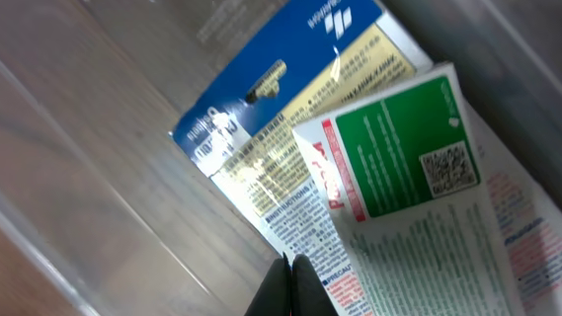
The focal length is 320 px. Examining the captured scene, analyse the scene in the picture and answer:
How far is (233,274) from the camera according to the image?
0.191 metres

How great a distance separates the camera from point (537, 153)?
141 mm

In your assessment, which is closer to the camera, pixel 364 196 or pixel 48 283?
pixel 364 196

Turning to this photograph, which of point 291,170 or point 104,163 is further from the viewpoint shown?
point 104,163

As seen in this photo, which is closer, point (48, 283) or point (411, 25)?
point (411, 25)

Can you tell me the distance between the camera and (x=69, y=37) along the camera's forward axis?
182 millimetres

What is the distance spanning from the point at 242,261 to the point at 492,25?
171 millimetres

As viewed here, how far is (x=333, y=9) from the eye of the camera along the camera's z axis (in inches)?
4.45

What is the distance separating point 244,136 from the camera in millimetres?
133

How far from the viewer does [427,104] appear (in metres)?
0.104

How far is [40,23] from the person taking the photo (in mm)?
184

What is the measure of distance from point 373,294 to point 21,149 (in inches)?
8.89

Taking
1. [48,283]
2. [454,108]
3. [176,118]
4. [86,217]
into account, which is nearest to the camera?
[454,108]

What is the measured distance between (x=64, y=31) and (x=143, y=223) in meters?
0.118

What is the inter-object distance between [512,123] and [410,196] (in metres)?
0.071

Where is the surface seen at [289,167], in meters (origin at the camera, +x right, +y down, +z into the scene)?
(0.004, 0.004, 0.131)

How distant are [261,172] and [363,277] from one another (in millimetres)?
59

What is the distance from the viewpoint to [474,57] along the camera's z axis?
13.8cm

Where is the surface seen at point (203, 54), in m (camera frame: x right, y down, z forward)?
(-0.039, -0.053, 0.166)

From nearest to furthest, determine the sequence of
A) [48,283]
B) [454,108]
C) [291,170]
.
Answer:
1. [454,108]
2. [291,170]
3. [48,283]

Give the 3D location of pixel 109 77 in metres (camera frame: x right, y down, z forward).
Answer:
(-0.096, -0.045, 0.181)

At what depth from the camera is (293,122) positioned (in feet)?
0.415

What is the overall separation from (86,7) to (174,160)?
0.094 m
